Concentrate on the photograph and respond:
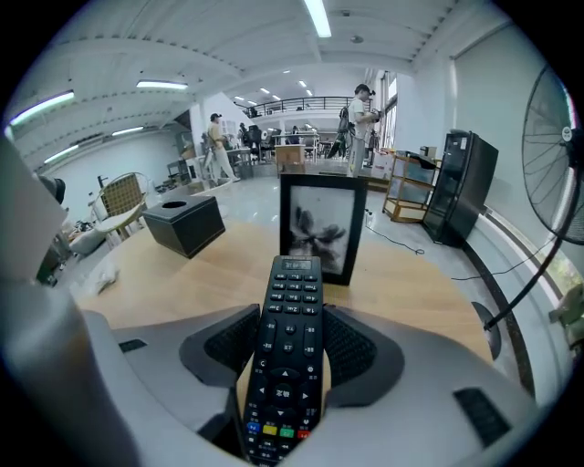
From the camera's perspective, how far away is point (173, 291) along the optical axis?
20.1cm

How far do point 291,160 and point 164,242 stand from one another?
3363 mm

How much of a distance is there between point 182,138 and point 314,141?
17.067ft

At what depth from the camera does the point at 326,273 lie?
0.712 ft

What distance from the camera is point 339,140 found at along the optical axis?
1.870m

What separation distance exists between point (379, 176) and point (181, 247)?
3669 mm

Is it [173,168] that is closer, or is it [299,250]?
[299,250]

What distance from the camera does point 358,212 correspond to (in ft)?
0.566

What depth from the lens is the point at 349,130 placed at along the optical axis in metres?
1.686

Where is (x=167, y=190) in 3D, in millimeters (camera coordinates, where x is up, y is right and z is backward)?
(1636, -4268, -3687)

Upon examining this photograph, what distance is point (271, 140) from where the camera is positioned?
11.324 ft

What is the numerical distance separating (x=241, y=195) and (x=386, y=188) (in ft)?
9.286

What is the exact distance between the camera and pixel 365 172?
298.8cm

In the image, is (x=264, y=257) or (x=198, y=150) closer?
(x=264, y=257)

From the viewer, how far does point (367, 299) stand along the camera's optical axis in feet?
0.624

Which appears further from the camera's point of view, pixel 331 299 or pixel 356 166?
pixel 356 166

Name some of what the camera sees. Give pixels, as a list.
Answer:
- black remote control (286,351)

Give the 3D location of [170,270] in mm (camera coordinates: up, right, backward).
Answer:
(-73, -265, -242)
